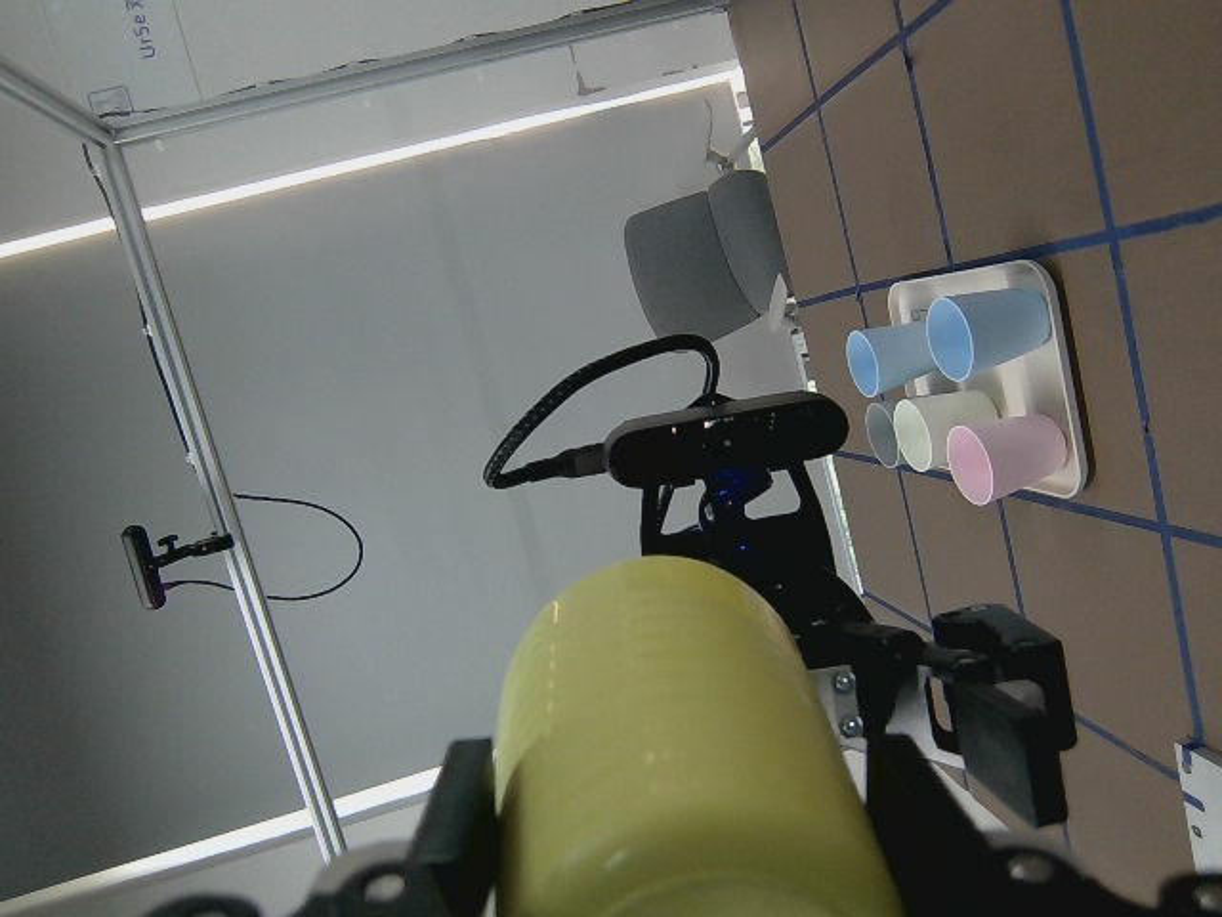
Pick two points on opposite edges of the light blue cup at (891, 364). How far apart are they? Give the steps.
True span ≈ 6.7 cm
Opposite edges: (880, 327), (898, 386)
Span in the image = √((898 - 880)² + (386 - 327)²) = 62 px
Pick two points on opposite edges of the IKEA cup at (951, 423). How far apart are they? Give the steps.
True span ≈ 10.2 cm
Opposite edges: (899, 440), (997, 410)
Span in the image = √((997 - 899)² + (440 - 410)²) = 102 px
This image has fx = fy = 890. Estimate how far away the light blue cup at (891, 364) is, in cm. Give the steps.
Distance = focal length · true span / span in the image = 890 · 6.7 / 62 = 96.2 cm
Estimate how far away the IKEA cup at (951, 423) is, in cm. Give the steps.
Distance = focal length · true span / span in the image = 890 · 10.2 / 102 = 89.0 cm
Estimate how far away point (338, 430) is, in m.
2.22
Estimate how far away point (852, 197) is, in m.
1.10
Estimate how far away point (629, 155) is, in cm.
217.3
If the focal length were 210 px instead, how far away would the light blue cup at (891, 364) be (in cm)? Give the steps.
Distance = focal length · true span / span in the image = 210 · 6.7 / 62 = 22.7 cm
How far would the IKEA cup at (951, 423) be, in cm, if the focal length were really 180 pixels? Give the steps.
Distance = focal length · true span / span in the image = 180 · 10.2 / 102 = 18.0 cm
